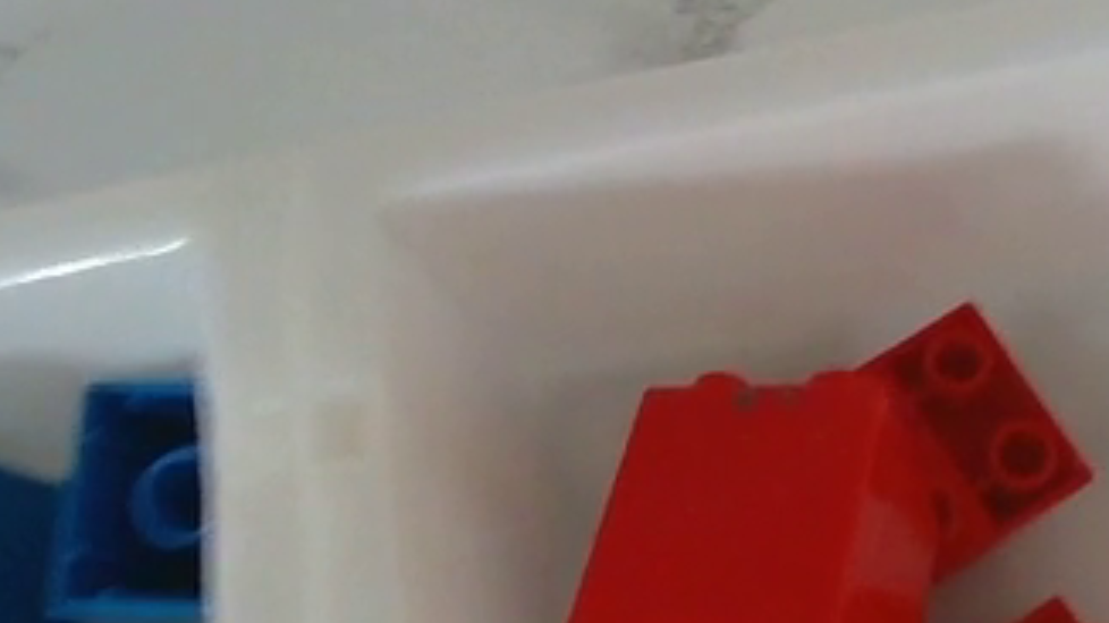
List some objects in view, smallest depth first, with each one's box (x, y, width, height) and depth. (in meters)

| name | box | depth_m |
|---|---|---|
| blue toy block | [48, 381, 156, 239] | 0.183 |
| red toy block | [861, 303, 231, 272] | 0.187 |

